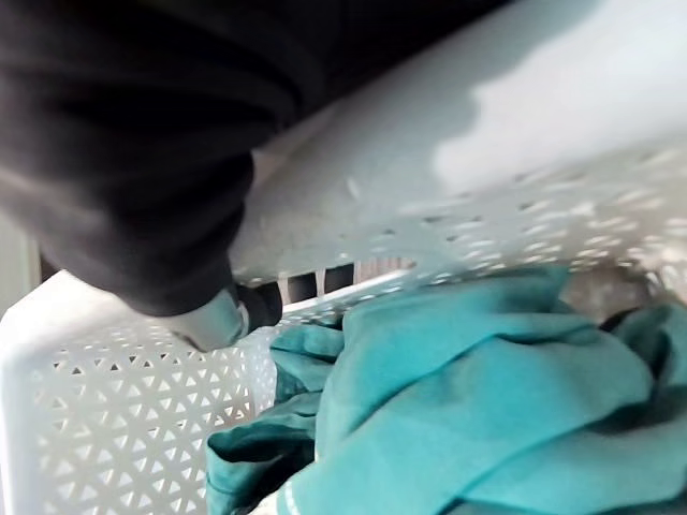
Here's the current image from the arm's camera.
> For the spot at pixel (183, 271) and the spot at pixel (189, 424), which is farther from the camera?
spot at pixel (189, 424)
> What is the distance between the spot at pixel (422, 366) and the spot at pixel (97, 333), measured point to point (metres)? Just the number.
0.142
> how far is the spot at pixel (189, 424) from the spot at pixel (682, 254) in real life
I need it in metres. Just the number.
0.257
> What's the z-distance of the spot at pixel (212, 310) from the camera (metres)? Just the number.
0.081
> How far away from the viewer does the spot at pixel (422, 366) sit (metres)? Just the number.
0.101
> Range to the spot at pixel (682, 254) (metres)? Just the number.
0.123
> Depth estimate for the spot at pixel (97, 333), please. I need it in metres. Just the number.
0.146
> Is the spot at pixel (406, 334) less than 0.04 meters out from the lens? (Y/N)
N
